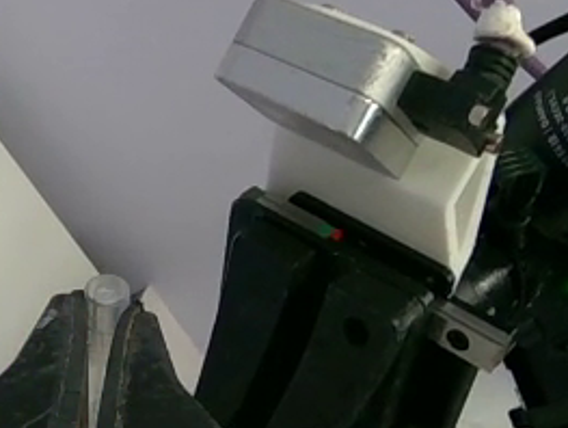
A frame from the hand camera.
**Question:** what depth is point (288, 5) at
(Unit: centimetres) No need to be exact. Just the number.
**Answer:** 20

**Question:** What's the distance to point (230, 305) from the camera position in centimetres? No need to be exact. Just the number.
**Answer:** 23

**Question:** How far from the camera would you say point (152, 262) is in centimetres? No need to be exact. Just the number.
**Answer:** 88

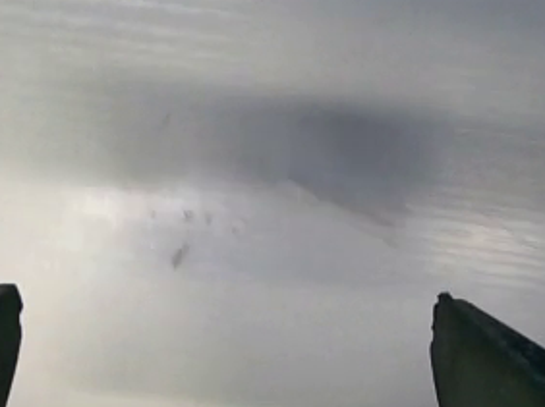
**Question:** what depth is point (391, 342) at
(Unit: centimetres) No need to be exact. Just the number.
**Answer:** 20

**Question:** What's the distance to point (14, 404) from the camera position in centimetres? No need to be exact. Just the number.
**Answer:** 22

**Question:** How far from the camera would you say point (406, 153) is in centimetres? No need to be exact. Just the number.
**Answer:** 18

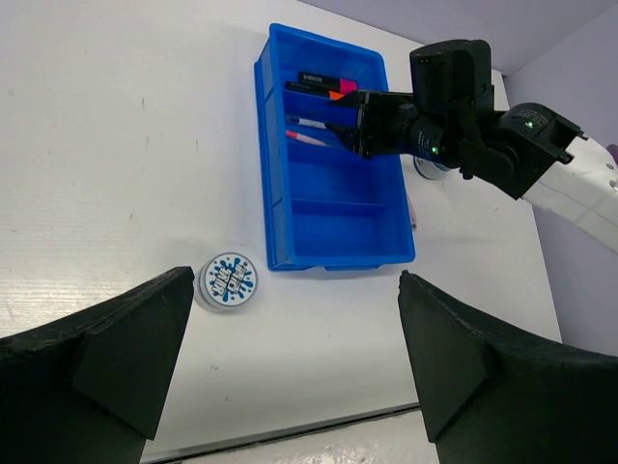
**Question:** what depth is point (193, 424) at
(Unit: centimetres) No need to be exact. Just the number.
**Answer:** 44

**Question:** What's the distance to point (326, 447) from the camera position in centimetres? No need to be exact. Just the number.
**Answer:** 50

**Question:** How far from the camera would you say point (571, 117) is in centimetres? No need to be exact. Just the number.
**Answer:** 82

